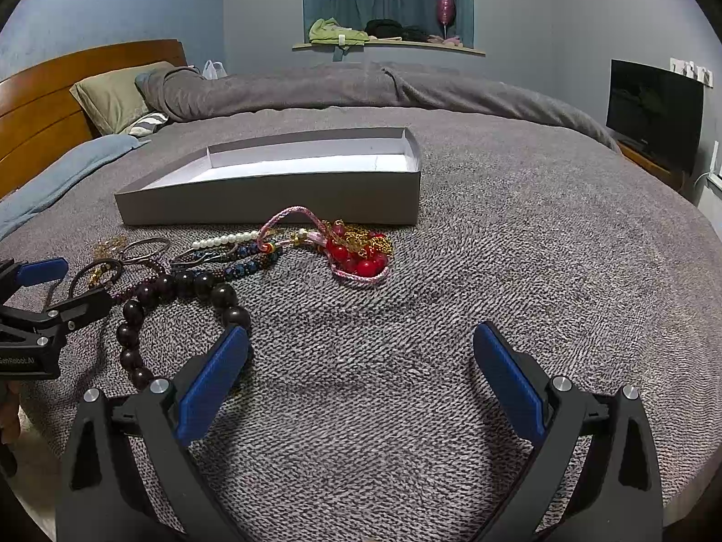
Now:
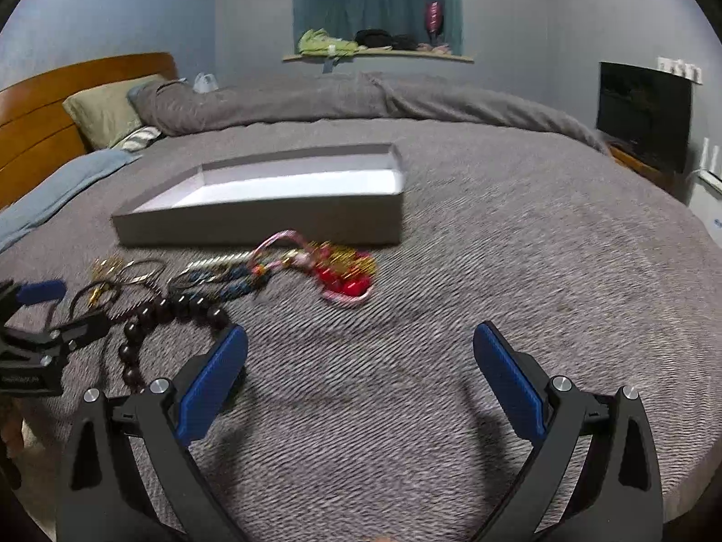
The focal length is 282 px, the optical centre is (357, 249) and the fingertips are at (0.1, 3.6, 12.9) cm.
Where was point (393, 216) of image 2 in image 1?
[410, 196]
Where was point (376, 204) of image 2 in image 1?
[392, 182]
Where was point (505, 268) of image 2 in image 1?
[523, 253]
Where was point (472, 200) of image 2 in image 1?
[487, 186]
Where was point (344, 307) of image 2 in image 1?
[358, 287]
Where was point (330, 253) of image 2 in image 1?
[343, 232]
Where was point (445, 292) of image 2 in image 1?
[464, 274]
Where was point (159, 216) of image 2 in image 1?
[164, 194]
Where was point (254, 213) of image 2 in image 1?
[263, 190]
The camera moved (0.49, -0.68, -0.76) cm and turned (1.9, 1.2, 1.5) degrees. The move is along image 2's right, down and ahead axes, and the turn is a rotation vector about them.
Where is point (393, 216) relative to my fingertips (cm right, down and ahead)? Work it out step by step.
Same point in image 1: (410, 196)
Lens distortion: too large to triangulate
Depth ≈ 18.2 cm
Right of the camera = (x - centre x) × depth / focal length = (393 - 357) × 18.2 / 282 = 2.3 cm
Down from the camera = (y - centre y) × depth / focal length = (216 - 249) × 18.2 / 282 = -2.1 cm
From the fingertips = (right, down, depth) - fingertips = (2.3, -2.1, 18.2) - (0.1, 3.6, 12.9) = (2.2, -5.7, 5.3) cm
Between the fingers? no
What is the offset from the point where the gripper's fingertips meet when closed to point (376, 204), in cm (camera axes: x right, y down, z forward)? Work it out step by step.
Same point in image 1: (392, 182)
Lens distortion: small
Without the rotation = (392, 182) rotated by (-1.9, -1.2, -1.5) degrees = (384, 191)
Parallax in y = 191 - 204 = -13 px
Pixels from centre = 191 - 249 = -58 px
Depth = (focal length × move down - pixels from centre × move ahead) / parallax = (282 × (-0.68) - (-58) × (-0.76)) / (-13) = (-191.76 - 44.08) / (-13) = -235.84 / (-13) = 18.1 cm
Right of the camera = (x - centre x) × depth / focal length = (376 - 357) × 18.1 / 282 = 1.2 cm
Down from the camera = (y - centre y) × depth / focal length = (204 - 249) × 18.1 / 282 = -2.9 cm
From the fingertips = (right, down, depth) - fingertips = (1.2, -2.9, 18.1) - (0.1, 3.6, 12.9) = (1.1, -6.5, 5.2) cm
Between the fingers? no
